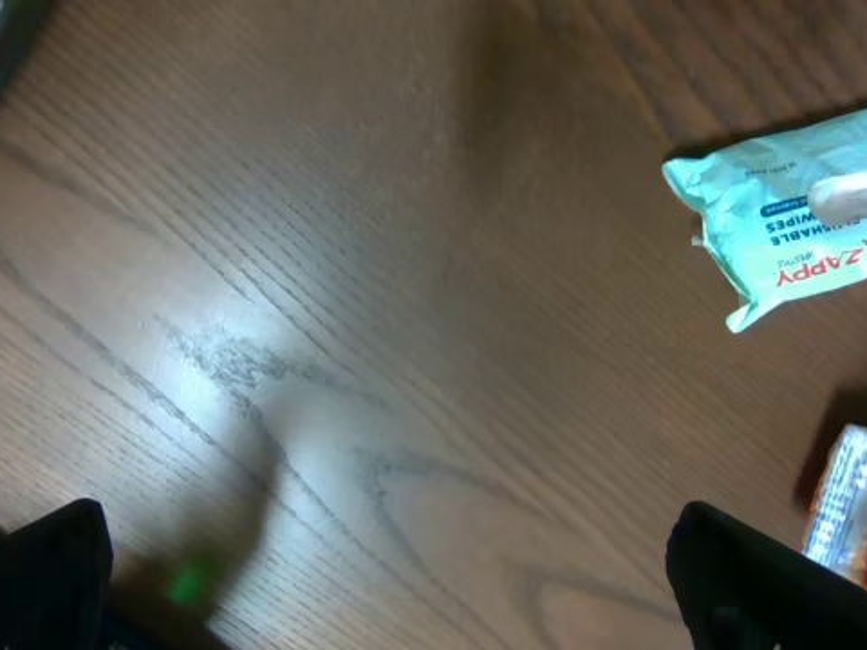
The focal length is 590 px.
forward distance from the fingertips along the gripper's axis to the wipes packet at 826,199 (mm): 167
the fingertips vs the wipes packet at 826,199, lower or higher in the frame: lower
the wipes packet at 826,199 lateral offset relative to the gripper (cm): right: 18
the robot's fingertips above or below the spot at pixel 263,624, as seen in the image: above
